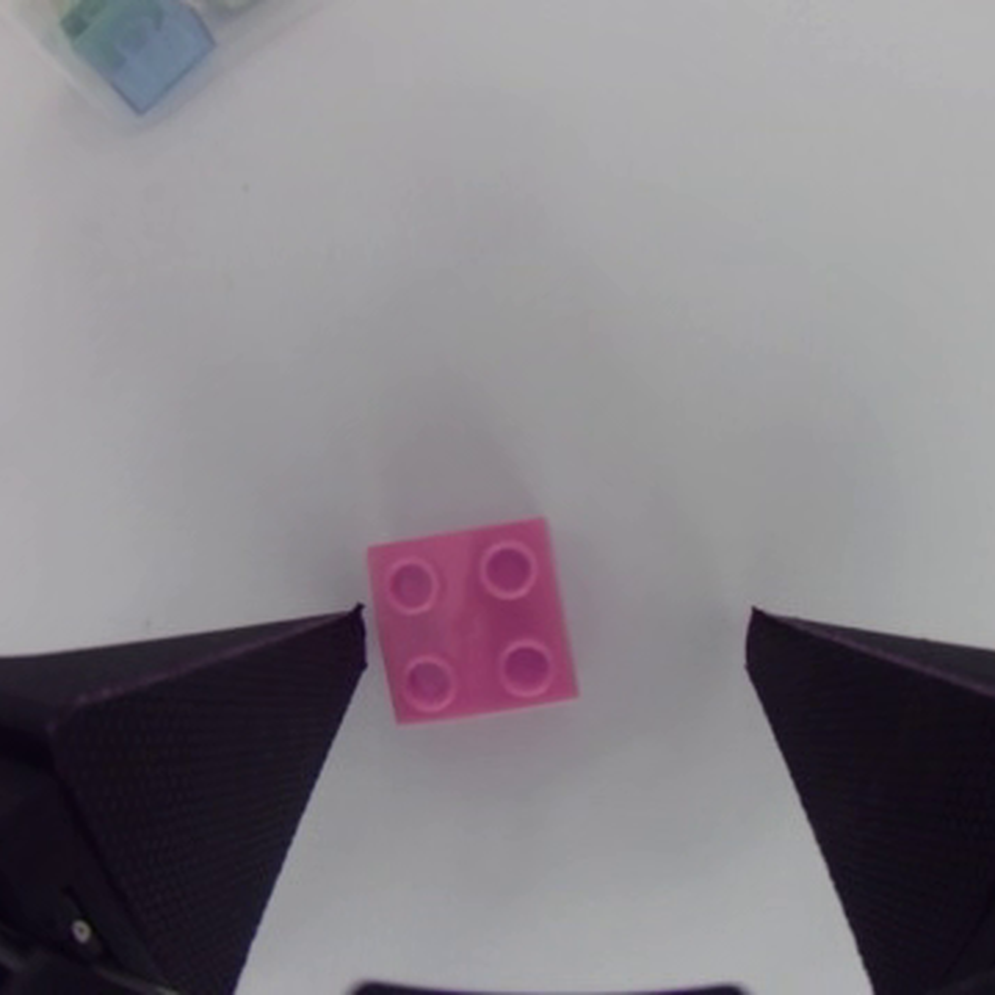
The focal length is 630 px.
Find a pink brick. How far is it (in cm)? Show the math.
Position in the image: (482, 623)
Edge pixels: (454, 531), (486, 710)
Size in the image = √((486 - 454)² + (710 - 531)²) = 182 px
Physical size ≈ 3.1 cm
Distance = focal length · physical size / size in the image = 630 · 3.1 / 182 = 10.7 cm
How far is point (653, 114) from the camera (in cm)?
14.3
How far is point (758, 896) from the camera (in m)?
0.111
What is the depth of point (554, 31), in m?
0.147
